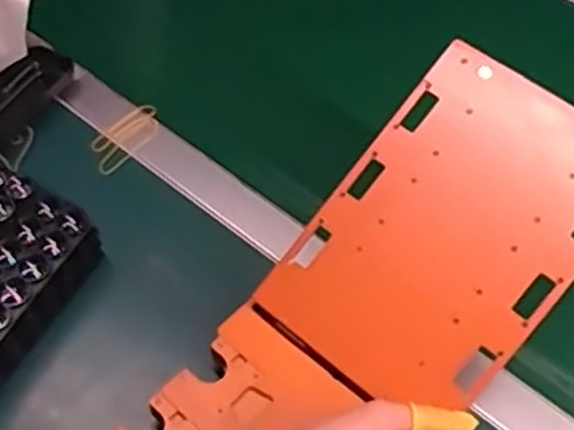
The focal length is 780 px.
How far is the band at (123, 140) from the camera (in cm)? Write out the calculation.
Endpoints: (97, 164), (156, 113)
Real size ≈ 7.2 cm
Apparent size = √((156 - 97)² + (164 - 113)²) = 78 px
Distance = focal length × real size / apparent size = 780 × 7.2 / 78 = 72.0 cm
